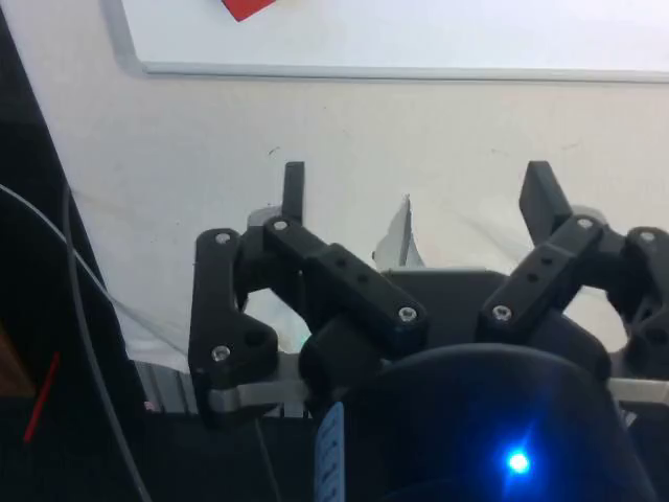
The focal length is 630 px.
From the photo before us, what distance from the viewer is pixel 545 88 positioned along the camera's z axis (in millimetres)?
585

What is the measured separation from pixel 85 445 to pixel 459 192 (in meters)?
0.817

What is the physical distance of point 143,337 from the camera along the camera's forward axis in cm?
91.0

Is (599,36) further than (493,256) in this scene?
No

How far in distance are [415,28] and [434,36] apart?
18 millimetres

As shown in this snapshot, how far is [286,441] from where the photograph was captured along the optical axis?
44.28 inches

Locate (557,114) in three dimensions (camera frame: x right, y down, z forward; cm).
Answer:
(20.9, -14.0, 60.6)

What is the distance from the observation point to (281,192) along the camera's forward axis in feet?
2.284

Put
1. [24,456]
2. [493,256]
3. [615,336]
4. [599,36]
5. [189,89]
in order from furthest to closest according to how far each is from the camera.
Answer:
[24,456] → [615,336] → [493,256] → [189,89] → [599,36]

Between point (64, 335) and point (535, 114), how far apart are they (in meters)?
0.920

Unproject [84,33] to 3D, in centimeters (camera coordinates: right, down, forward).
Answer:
(-22.1, -20.0, 56.3)

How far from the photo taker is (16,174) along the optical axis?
1296mm

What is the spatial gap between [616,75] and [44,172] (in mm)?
1136

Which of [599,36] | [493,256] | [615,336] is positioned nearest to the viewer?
[599,36]

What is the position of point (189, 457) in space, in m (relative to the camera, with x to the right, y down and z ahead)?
(-0.255, 0.338, 1.108)

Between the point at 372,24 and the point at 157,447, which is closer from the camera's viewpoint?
the point at 372,24

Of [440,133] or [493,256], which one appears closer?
[440,133]

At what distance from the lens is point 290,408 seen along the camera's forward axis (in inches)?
42.36

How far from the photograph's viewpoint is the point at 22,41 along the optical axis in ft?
1.874

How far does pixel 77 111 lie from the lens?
62.7cm

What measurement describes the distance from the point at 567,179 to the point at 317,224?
0.272 m

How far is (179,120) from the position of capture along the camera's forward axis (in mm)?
629

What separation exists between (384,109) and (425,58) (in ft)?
0.222
